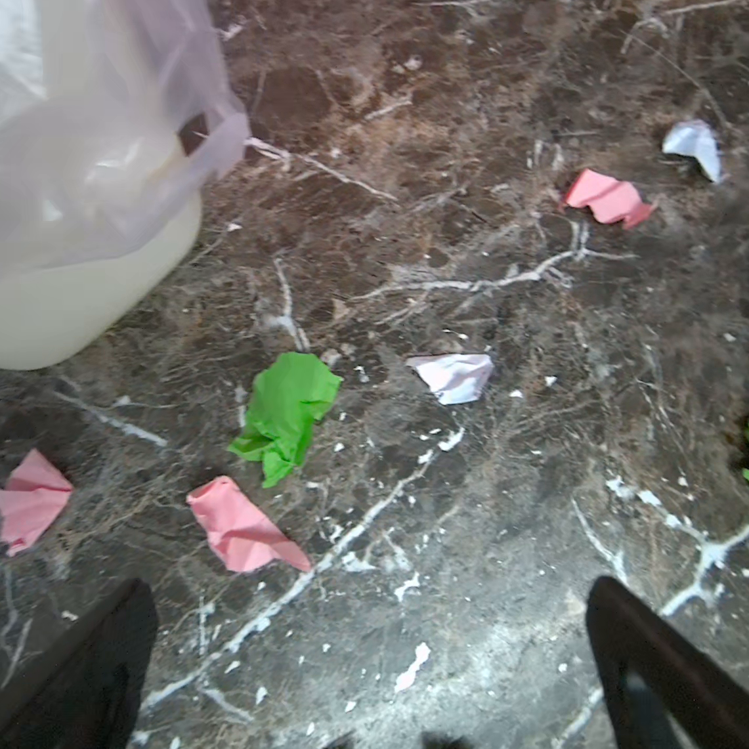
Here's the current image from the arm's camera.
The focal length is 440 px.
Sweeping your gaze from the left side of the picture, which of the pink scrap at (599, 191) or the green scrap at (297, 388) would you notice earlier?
The green scrap.
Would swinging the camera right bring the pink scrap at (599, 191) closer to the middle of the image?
Yes.
